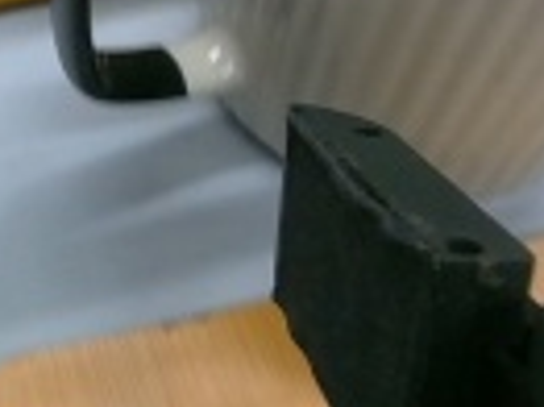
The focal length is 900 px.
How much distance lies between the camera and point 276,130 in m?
0.185

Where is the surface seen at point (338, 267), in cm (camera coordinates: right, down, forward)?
(0.6, 0.6, 9.2)

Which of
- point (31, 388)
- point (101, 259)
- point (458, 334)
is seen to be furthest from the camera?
point (101, 259)

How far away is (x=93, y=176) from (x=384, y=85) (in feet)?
0.200

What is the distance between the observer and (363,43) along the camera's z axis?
0.156 m

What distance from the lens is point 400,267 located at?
0.266 ft

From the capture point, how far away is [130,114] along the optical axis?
0.194 meters

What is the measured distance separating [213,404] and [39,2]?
0.342 ft

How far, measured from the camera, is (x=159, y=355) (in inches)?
6.23

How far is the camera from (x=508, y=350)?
8.1 cm

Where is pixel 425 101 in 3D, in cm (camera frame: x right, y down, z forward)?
(2.5, -1.8, 16.4)

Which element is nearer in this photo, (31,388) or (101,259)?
(31,388)

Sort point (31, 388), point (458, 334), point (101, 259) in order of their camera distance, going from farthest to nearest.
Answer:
point (101, 259) → point (31, 388) → point (458, 334)

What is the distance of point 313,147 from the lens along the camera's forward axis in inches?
3.79

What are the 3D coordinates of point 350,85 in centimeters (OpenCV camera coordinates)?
(1.3, -2.1, 16.4)

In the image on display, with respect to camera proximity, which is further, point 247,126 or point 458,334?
point 247,126

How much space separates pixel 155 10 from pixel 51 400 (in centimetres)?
10.0

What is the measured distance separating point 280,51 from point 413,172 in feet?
0.261

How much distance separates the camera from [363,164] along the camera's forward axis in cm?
9.3

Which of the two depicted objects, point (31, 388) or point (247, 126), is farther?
point (247, 126)

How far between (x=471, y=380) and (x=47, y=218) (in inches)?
4.43

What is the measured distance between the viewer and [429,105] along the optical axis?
0.540ft

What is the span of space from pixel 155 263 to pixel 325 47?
0.052 metres
